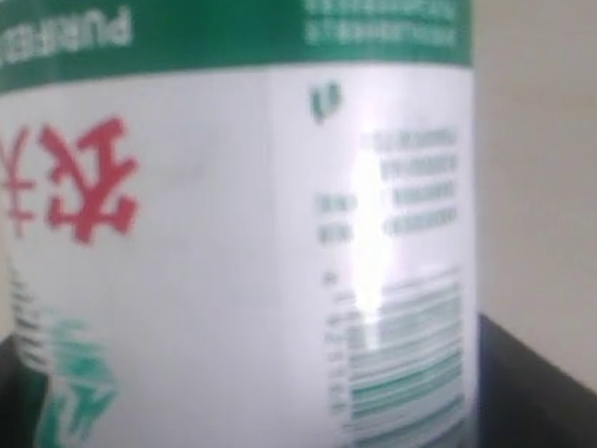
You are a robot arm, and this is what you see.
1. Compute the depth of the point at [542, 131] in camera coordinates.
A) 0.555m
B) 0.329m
B
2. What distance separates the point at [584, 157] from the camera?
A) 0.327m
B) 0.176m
A
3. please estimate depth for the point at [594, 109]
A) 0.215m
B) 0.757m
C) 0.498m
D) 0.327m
D
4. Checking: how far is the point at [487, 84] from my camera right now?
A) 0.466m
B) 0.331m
B
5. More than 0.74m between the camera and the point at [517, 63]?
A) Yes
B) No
B
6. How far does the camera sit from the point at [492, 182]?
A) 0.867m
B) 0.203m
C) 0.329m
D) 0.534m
C
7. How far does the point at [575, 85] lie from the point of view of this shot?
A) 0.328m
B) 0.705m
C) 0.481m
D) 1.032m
A
